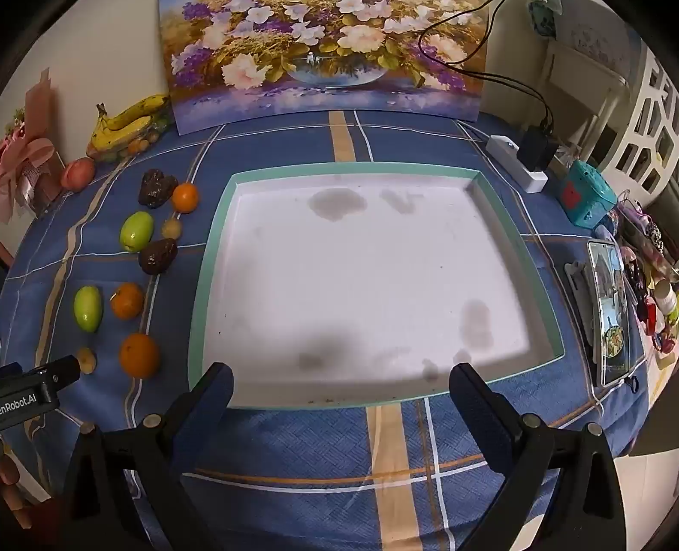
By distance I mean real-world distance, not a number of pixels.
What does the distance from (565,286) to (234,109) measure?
22.33 inches

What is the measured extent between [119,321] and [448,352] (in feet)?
1.02

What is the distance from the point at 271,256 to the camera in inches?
9.15

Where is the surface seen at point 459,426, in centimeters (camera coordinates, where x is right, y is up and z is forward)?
(8.9, -11.0, 15.5)

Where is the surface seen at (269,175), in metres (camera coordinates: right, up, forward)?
(-0.075, 0.108, 0.263)

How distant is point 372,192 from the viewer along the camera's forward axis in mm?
279

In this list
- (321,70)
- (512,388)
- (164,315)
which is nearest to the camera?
(512,388)

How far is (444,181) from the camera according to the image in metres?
0.28

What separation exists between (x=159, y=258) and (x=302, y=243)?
144 mm

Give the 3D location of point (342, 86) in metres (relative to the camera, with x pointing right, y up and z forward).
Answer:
(0.006, 0.329, 0.370)

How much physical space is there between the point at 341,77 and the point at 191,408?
484mm

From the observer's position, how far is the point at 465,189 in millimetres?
289

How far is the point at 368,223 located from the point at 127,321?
26.3 cm

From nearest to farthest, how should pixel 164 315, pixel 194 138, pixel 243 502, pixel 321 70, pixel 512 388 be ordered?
pixel 243 502
pixel 512 388
pixel 164 315
pixel 321 70
pixel 194 138

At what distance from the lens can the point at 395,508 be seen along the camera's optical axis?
0.12 meters

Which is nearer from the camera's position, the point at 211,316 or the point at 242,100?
the point at 211,316

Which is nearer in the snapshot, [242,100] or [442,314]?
[442,314]

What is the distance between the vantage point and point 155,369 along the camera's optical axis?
0.540 feet

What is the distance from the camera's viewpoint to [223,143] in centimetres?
34.7

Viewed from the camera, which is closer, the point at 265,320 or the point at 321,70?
the point at 265,320

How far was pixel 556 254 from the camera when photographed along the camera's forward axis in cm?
24.6

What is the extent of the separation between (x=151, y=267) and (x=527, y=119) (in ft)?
2.62

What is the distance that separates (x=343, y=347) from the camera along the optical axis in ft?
0.62
